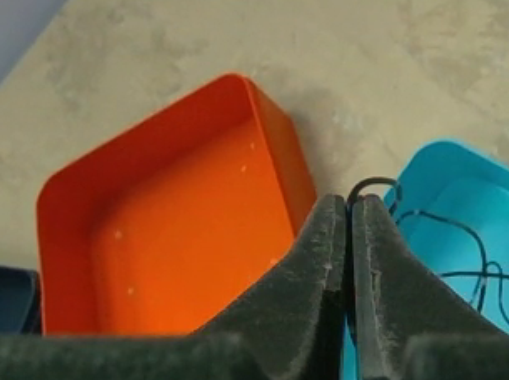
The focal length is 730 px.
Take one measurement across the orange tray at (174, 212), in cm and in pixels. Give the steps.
True size ≈ 19.6 cm
Edge pixels: (42, 299), (299, 149)
Size in pixels = √((299 - 42)² + (299 - 149)²) = 298 px
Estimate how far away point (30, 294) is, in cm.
54.8
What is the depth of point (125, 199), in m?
0.559
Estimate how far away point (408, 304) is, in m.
0.088
